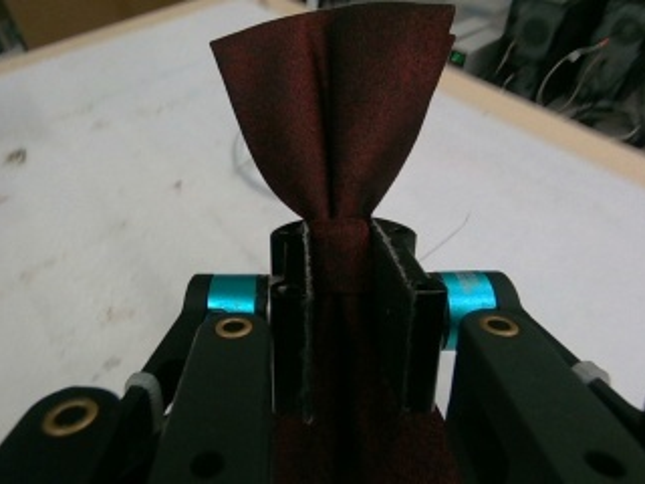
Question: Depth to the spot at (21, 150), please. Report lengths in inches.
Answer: 14.2

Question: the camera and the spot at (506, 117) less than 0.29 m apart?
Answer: No.

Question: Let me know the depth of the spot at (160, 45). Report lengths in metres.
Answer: 0.490

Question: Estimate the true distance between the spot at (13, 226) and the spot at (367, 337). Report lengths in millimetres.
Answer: 315

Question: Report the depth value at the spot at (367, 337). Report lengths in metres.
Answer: 0.088

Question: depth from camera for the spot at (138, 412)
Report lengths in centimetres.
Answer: 5.7

